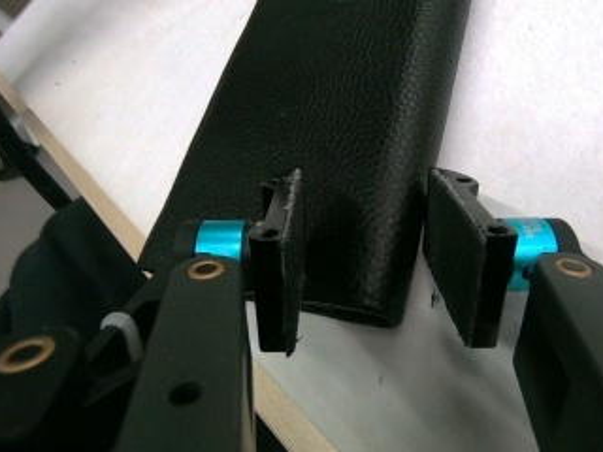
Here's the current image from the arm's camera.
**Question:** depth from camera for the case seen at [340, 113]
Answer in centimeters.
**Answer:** 12.3

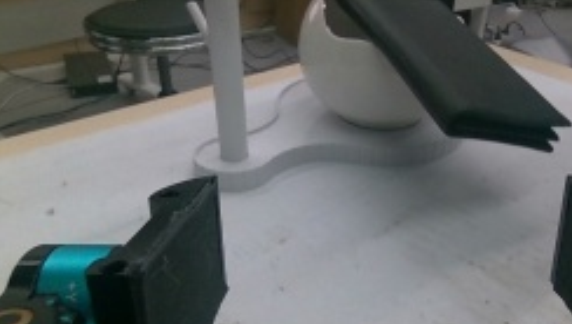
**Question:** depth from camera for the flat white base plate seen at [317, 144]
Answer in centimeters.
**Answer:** 38.9

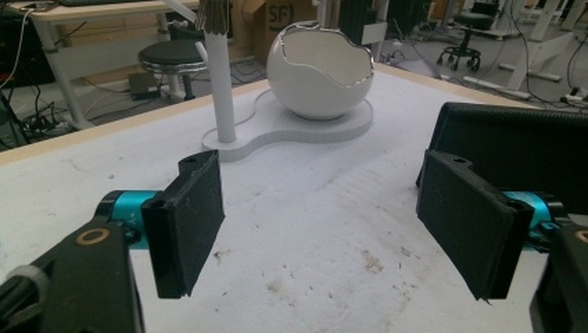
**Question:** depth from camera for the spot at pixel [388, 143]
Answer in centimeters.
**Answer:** 37.3

